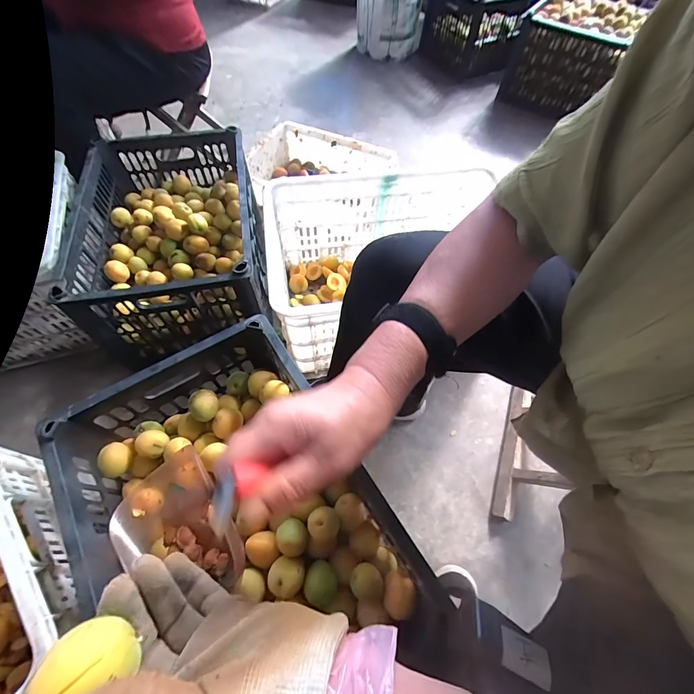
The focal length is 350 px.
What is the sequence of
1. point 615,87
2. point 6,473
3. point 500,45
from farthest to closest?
point 500,45
point 6,473
point 615,87

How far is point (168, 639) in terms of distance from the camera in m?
0.196

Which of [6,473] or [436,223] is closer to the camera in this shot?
[6,473]

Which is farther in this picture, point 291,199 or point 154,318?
point 291,199

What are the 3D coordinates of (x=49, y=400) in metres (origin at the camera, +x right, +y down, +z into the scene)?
(-0.653, 0.117, 0.761)

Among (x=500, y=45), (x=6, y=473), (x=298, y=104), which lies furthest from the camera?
(x=500, y=45)

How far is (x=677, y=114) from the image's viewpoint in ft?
0.527

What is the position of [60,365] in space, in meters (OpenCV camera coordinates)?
(-0.673, 0.044, 0.813)

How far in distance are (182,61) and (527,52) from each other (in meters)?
1.283

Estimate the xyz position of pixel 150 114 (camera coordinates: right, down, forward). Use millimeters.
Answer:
(-570, -674, 1005)

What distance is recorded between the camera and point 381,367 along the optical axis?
24.3 centimetres

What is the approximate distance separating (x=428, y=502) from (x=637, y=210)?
61.9 cm

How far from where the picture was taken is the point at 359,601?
1.471ft

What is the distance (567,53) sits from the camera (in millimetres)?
1268

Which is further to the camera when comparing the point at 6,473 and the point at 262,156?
the point at 262,156

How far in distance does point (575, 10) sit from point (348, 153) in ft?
3.626

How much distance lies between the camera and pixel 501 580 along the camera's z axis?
0.617 metres

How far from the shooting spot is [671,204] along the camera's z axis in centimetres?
17.9

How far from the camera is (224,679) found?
0.156 metres

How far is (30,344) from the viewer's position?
2.512 feet

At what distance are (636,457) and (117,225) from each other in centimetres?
97.8

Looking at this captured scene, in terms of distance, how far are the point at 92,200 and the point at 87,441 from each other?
528mm

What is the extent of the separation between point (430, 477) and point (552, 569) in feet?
0.838
